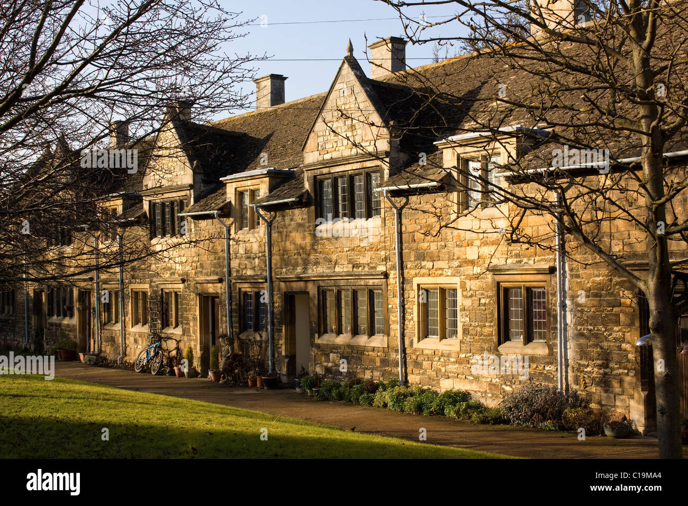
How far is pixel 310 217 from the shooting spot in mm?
19344

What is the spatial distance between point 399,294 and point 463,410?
3.21m

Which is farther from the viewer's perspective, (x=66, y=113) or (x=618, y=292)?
(x=618, y=292)

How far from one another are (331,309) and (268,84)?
1297cm

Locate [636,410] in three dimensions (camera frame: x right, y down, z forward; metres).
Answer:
(5.26, 2.84, 12.84)

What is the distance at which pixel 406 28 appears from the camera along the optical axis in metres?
7.02

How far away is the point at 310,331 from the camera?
19.6m

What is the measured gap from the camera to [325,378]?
19.0 metres

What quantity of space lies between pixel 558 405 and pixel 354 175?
781 cm

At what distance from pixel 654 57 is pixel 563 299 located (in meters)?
7.12

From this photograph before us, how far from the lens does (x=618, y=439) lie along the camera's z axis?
12.6 meters

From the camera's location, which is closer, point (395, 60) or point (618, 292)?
point (618, 292)

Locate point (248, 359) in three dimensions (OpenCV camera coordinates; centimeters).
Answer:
(-288, 322, 2153)

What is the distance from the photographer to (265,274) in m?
20.9

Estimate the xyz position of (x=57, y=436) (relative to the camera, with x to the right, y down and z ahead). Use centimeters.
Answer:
(-394, 253, 984)

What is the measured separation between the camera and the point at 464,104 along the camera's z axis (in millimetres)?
16703

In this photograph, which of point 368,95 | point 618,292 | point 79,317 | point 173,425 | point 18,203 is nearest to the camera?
point 18,203

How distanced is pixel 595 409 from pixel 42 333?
25710 mm

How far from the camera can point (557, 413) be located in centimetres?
1349

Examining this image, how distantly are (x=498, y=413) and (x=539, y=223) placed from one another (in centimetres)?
393

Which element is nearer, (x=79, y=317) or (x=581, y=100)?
(x=581, y=100)

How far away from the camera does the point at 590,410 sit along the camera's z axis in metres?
13.3

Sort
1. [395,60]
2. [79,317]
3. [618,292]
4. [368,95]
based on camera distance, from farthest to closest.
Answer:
[79,317] > [395,60] > [368,95] > [618,292]
